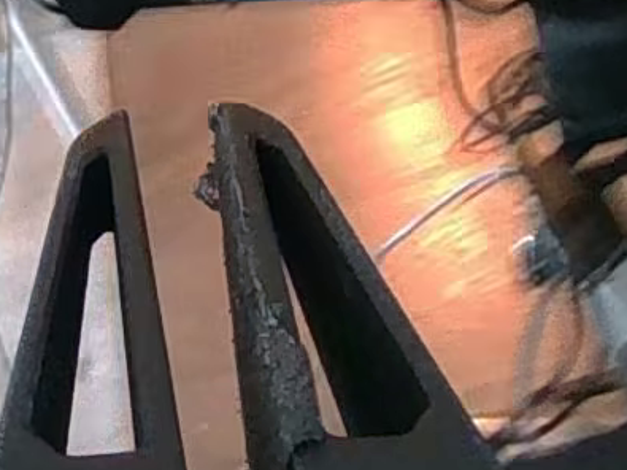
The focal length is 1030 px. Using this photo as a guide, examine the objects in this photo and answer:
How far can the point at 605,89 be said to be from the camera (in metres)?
0.724

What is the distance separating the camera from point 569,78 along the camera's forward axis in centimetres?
72.6

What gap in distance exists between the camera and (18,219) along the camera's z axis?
1.867 m

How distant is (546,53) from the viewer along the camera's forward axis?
72.1 cm

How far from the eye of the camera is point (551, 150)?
78.7 cm
